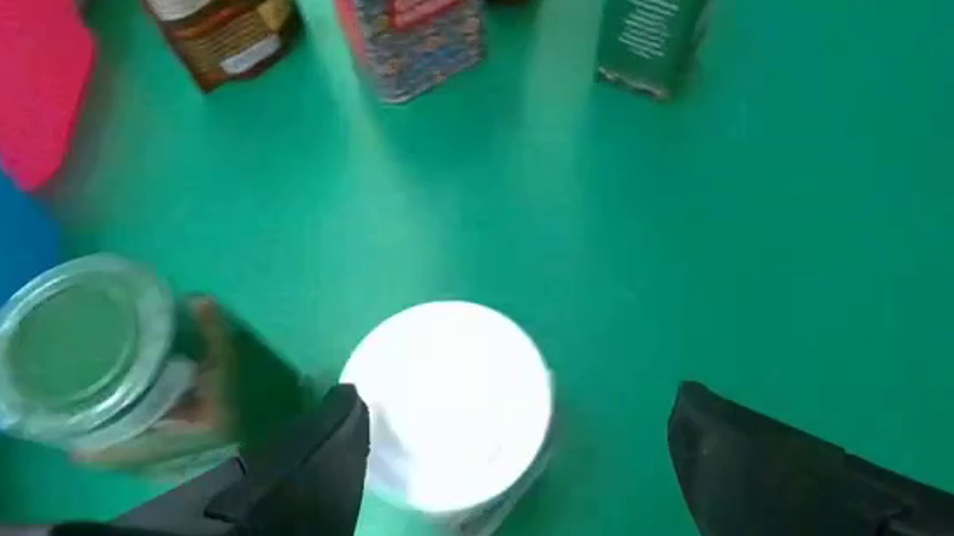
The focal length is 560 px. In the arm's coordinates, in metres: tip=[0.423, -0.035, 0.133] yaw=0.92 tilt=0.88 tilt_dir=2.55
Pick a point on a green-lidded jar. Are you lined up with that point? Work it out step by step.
Green-lidded jar: at (133, 378)
Spot straight below the gripper: (517, 413)
Gap right in the picture ~ -0.079 m
Gap up in the picture ~ 0.008 m
Picture right, in the arm's axes = (cos(yaw), sin(yaw)) = (cos(0.92), sin(0.92)) = (0.606, 0.796)
Picture up, in the arm's axes = (-sin(yaw), cos(yaw)) = (-0.796, 0.606)
Move = gap right * picture right + gap up * picture up = -0.079 * (0.606, 0.796) + 0.008 * (-0.796, 0.606) = (-0.054, -0.058) m
New position = tip + move = (0.423, -0.035) + (-0.054, -0.058) = (0.369, -0.093) m
Distance to move = sqrt((-0.054)**2 + (-0.058)**2) = 0.079 m
Lined up (within 0.02 m)? 0.079 >= 0.02, so no
